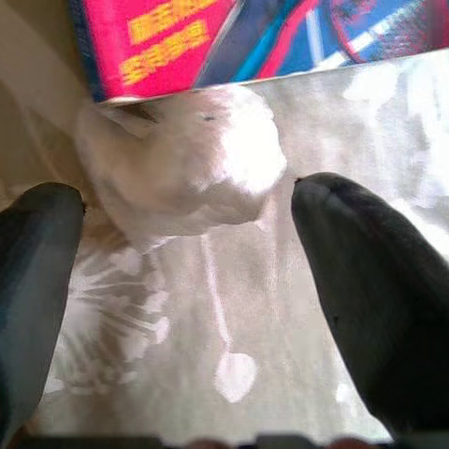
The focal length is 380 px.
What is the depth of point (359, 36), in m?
0.108
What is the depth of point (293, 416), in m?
0.153
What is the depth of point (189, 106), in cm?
9.6
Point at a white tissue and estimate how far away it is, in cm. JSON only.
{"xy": [190, 170], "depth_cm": 9.0}
